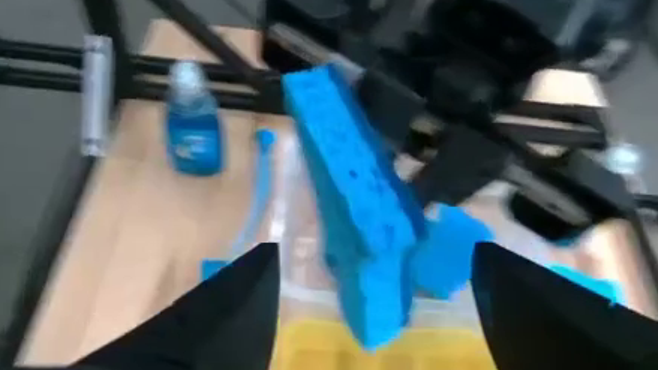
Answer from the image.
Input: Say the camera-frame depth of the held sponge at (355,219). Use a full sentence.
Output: The held sponge at (355,219) appears at a camera distance of 11.6 cm.
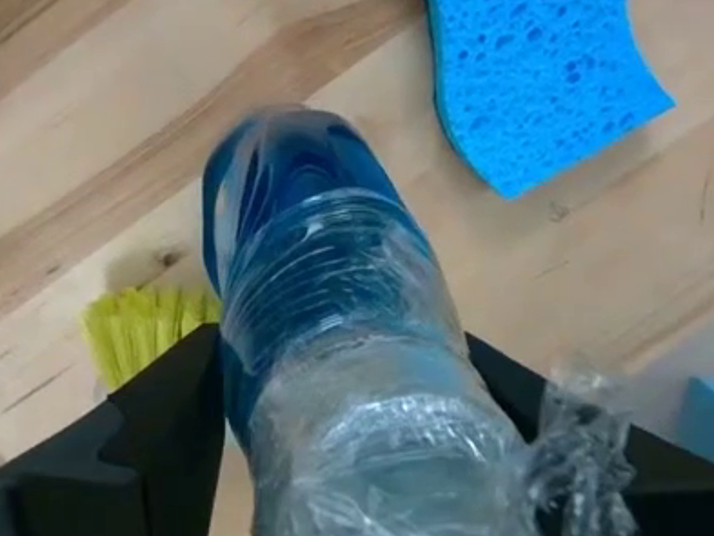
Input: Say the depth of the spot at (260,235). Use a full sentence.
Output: The spot at (260,235) appears at a camera distance of 9.1 cm.
